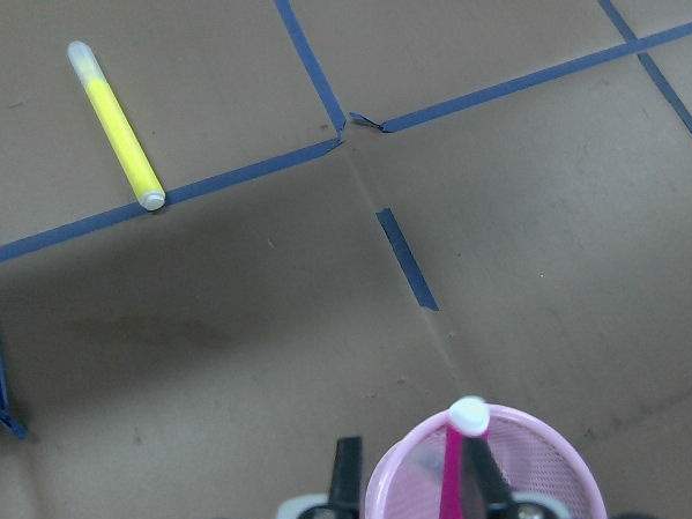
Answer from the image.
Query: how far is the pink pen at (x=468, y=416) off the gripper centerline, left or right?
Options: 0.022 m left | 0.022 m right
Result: 0.022 m right
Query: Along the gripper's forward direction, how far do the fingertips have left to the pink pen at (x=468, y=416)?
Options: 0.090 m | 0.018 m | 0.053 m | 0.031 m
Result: 0.031 m
